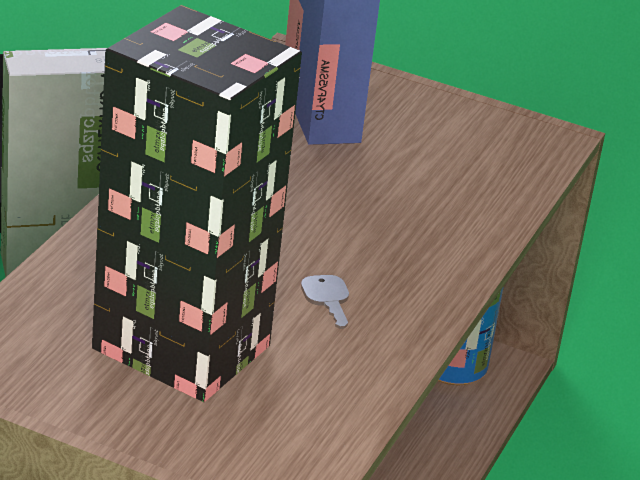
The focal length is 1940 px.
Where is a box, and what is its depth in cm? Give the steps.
Position in the image: (192, 198)
Opposite edges: (167, 384), (207, 15)
Size in pixels = √((207 - 167)² + (384 - 15)²) = 371 px
Actual size ≈ 20.7 cm
Depth = focal length · actual size / size in pixels = 1940 · 20.7 / 371 = 108.2 cm
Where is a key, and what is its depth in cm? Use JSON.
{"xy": [327, 295], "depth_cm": 117.0}
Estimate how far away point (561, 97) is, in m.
1.842
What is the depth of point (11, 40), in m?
1.826
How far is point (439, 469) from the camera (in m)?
1.356
